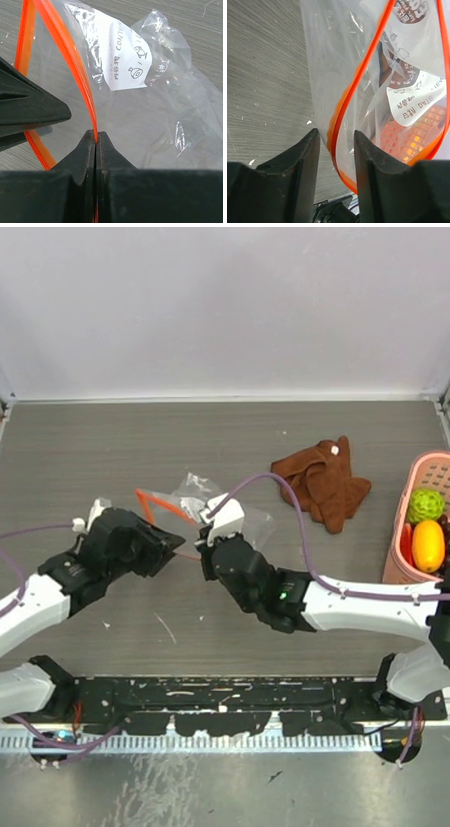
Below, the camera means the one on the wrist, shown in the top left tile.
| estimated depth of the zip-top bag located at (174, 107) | 31.3cm |
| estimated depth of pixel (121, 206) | 3.2cm |
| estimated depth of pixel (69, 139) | 30.5cm |
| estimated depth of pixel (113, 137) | 30.1cm |
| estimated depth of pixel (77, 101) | 32.7cm |
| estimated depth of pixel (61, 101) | 16.6cm |
